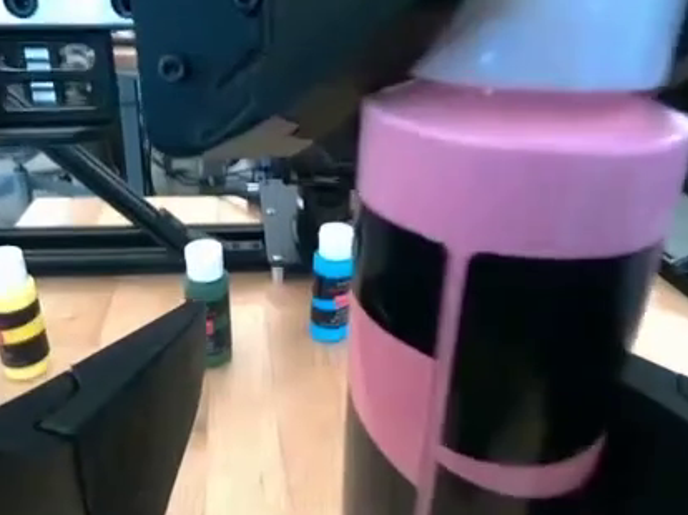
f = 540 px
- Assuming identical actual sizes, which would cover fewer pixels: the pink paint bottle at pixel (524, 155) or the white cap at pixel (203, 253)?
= the white cap
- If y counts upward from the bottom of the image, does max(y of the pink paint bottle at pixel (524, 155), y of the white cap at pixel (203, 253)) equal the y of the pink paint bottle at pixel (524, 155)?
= yes
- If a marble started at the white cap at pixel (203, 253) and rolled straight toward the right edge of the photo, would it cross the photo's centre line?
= yes
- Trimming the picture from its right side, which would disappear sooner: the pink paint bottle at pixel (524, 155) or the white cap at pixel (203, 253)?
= the pink paint bottle
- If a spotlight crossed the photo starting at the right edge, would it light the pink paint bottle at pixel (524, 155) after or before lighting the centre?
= before
